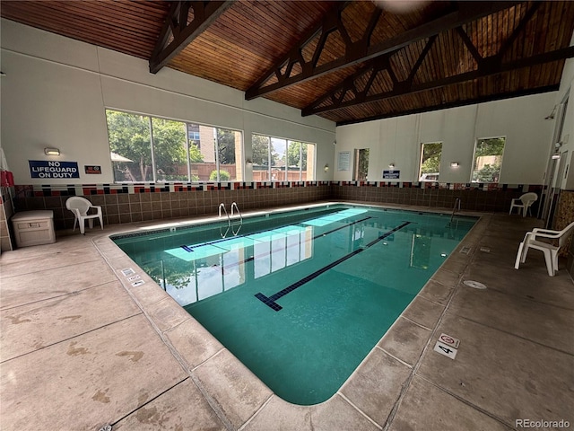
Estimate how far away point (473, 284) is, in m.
2.28
